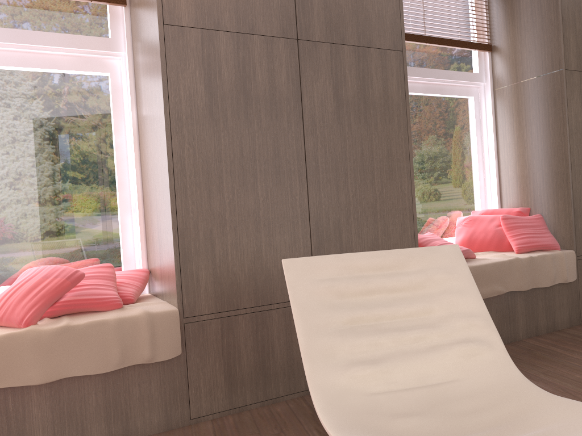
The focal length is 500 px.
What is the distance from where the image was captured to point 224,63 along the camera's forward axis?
2376mm

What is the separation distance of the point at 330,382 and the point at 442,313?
1.65 ft

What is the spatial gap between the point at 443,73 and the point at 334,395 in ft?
10.1

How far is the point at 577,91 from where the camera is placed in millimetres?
3591

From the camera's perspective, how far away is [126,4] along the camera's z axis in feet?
8.93

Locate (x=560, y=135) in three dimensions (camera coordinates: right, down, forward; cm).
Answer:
(191, -58, 358)

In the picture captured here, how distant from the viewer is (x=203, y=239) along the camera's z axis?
2.31 meters

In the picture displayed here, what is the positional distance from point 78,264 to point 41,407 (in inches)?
35.7

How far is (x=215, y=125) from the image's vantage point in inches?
92.4

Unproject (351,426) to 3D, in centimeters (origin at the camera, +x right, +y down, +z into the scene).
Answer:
(17, 57, 139)

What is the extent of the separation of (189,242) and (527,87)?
2.91 m

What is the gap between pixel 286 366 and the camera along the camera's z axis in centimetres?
249

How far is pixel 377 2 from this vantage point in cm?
280

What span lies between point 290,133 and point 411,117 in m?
1.62

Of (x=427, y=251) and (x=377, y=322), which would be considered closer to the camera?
(x=377, y=322)

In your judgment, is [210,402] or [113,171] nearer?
[210,402]

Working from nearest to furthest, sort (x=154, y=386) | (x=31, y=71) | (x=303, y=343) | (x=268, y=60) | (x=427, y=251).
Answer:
1. (x=303, y=343)
2. (x=427, y=251)
3. (x=154, y=386)
4. (x=268, y=60)
5. (x=31, y=71)

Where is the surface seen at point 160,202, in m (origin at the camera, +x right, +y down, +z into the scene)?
(-0.62, -0.07, 2.41)

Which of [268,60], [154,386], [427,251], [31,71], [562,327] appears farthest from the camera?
[562,327]

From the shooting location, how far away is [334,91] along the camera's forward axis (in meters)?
2.65

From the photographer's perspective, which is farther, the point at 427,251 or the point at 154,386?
the point at 154,386

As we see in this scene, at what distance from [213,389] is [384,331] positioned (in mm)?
999

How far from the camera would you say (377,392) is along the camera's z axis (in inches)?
61.5
